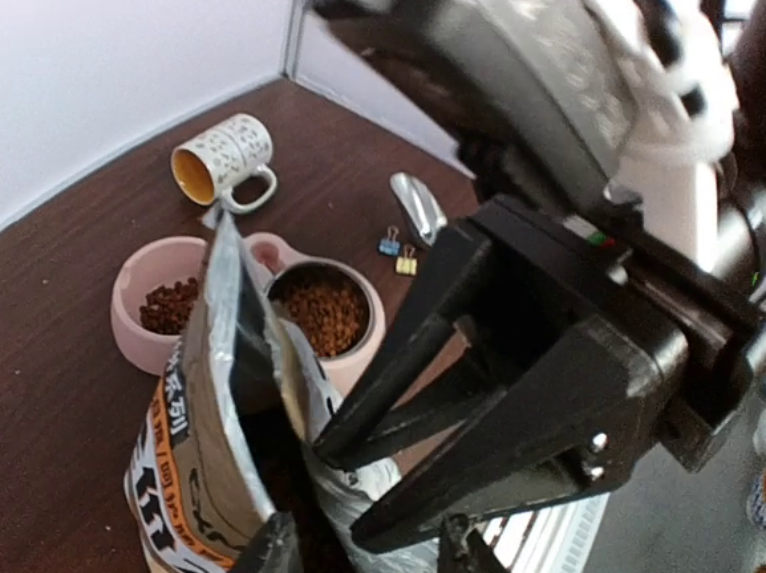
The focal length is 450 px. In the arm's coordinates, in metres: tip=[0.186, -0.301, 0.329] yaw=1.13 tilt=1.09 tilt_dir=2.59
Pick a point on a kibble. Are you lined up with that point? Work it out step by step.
Kibble: at (323, 300)
Going straight down, the gripper lands at: (358, 542)
Gap right in the image ≈ 0.010 m (measured parallel to the ground, though from here the point appears left of the landing spot)
Gap up in the image ≈ 0.280 m
Image right, in the arm's axes = (cos(yaw), sin(yaw)) = (cos(1.13), sin(1.13)) = (0.427, 0.904)
Image up, in the arm's axes = (-sin(yaw), cos(yaw)) = (-0.904, 0.427)
Move = gap right × image right + gap up × image up = 0.010 × (0.427, 0.904) + 0.280 × (-0.904, 0.427) = (-0.249, 0.129) m
Goal = tip + move = (0.186, -0.301) + (-0.249, 0.129) = (-0.063, -0.172) m
Length of the move = √((-0.249)² + 0.129²) = 0.280 m
Lined up (within 0.02 m)? 0.280 ≥ 0.02, so no
